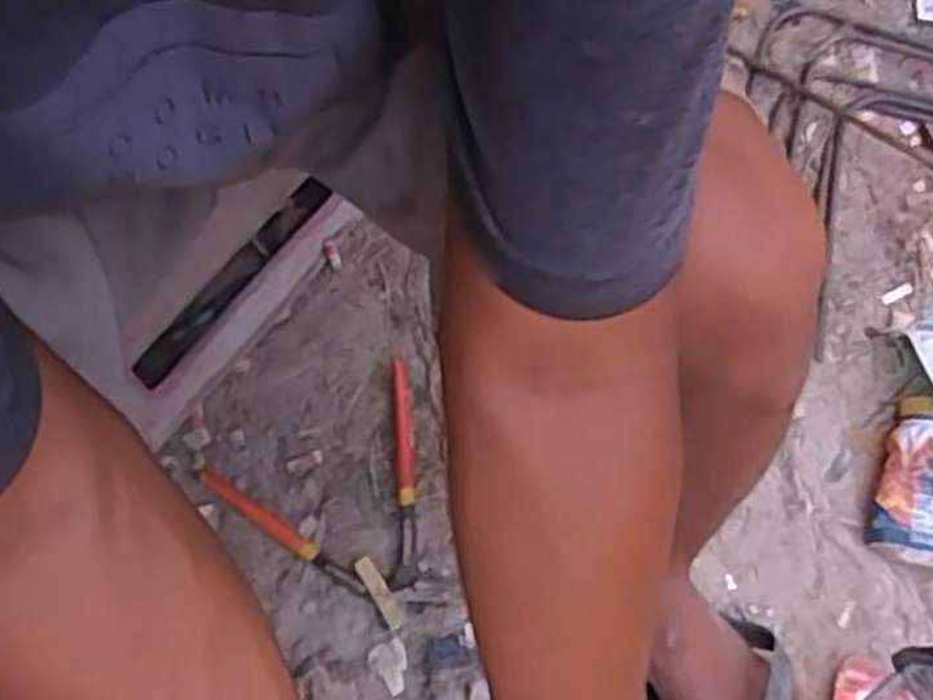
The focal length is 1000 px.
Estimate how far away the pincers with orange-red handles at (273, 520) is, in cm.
82.7
